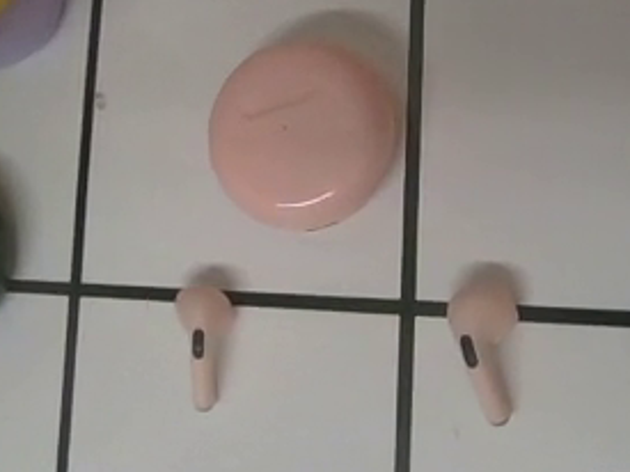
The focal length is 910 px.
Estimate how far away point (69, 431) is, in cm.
26.0
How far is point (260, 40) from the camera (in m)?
0.26
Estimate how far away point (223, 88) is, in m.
0.24
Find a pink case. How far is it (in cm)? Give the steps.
Position in the image: (303, 140)
Edges: (304, 37), (304, 230)
Apparent size = 230 - 37 = 193 px
True size ≈ 4.9 cm
Depth = focal length · true size / apparent size = 910 · 4.9 / 193 = 23.1 cm
